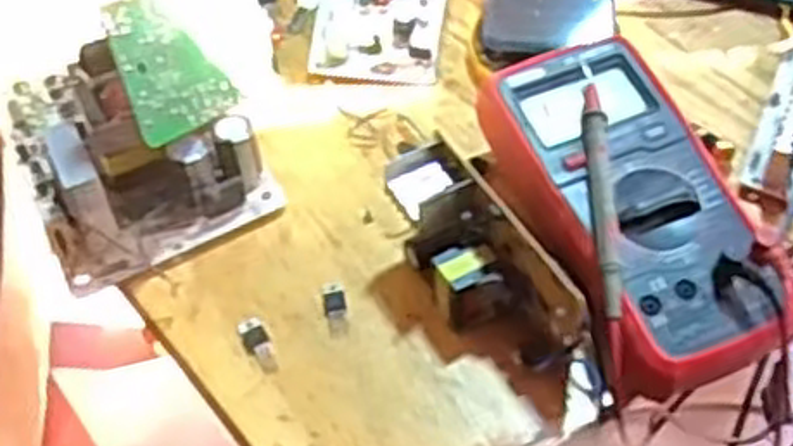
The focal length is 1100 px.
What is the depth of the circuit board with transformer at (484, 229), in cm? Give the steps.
Edge pixels: (392, 160), (558, 358)
Actual size: about 12.0 cm
Size in the image = sqrt((558 - 392)^2 + (358 - 160)^2) = 258 px
Distance = focal length * actual size / size in the image = 1100 * 12.0 / 258 = 51.2 cm
